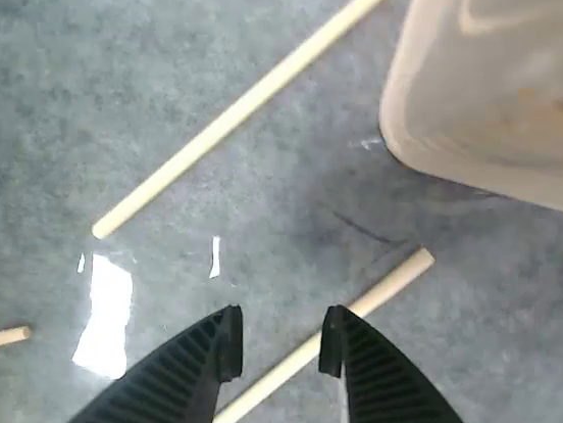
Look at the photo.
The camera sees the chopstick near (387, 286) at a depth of 16.1 centimeters.
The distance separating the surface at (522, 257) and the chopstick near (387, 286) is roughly 4.6 centimeters.
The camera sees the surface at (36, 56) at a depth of 14.6 centimeters.
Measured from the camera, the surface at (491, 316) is 16.2 centimeters away.
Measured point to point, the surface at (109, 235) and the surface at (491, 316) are 13.7 centimeters apart.
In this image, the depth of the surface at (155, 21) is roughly 14.1 centimeters.
